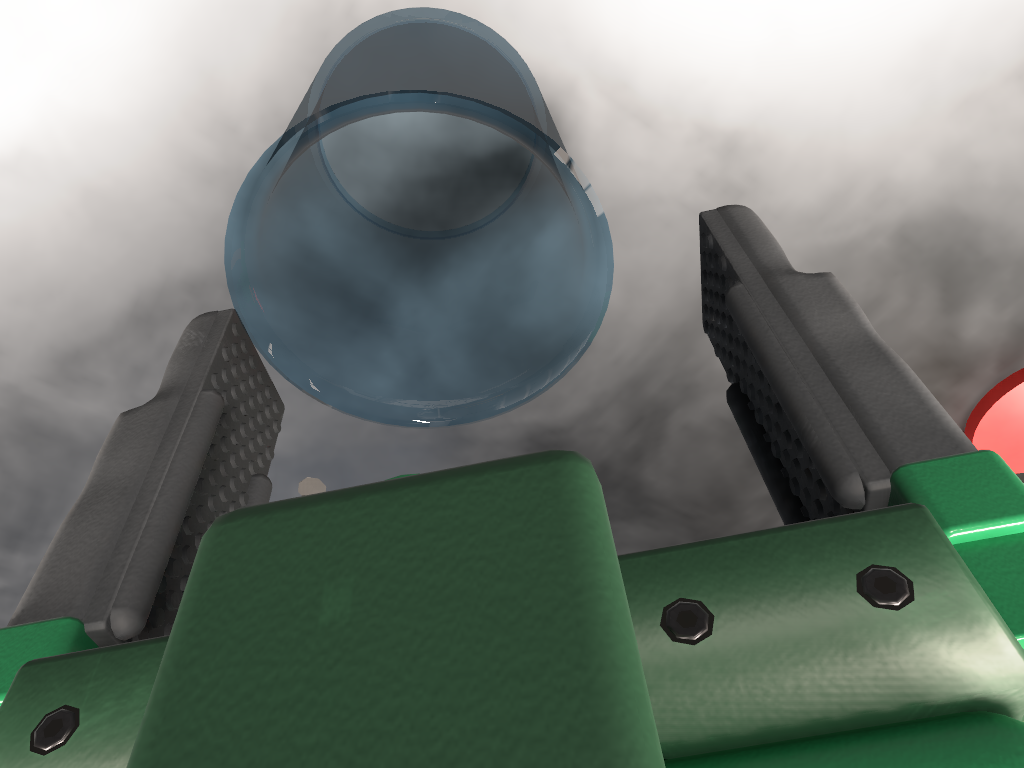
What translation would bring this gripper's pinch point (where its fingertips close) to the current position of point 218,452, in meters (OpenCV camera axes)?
(-0.044, 0.027, -0.027)

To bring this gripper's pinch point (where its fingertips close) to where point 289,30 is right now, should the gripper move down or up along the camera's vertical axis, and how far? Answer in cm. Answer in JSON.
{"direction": "up", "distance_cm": 7.3}

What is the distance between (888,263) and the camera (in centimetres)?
23.9

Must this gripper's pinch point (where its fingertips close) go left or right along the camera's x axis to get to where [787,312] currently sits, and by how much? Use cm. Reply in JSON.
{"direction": "right", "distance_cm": 5.0}

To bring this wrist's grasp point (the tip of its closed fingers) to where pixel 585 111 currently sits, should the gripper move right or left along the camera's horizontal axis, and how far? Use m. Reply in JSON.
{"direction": "right", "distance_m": 0.027}

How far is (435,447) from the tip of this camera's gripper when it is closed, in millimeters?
125

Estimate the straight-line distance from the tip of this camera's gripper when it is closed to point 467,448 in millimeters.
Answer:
125

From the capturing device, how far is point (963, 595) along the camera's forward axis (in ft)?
0.210

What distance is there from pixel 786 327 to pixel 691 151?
0.374 ft

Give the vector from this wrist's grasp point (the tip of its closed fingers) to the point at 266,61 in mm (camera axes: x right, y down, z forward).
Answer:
(-55, -67, 30)

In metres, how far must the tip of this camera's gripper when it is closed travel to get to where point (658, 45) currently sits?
0.093

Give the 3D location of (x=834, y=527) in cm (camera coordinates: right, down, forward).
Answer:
(3.1, 1.4, 7.2)

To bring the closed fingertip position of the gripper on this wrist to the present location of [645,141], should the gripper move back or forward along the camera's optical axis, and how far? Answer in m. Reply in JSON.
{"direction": "forward", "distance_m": 0.050}

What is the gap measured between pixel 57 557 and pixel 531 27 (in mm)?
157

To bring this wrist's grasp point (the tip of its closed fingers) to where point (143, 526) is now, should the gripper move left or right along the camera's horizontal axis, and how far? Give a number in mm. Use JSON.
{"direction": "left", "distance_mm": 45}

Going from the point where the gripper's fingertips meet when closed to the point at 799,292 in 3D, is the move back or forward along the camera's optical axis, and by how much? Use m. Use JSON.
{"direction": "back", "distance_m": 0.040}

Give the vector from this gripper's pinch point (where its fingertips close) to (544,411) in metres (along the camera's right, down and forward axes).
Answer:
(0.019, 0.024, 0.110)

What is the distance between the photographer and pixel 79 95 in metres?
0.189

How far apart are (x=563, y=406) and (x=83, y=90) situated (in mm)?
171

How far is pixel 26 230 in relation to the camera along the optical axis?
210mm
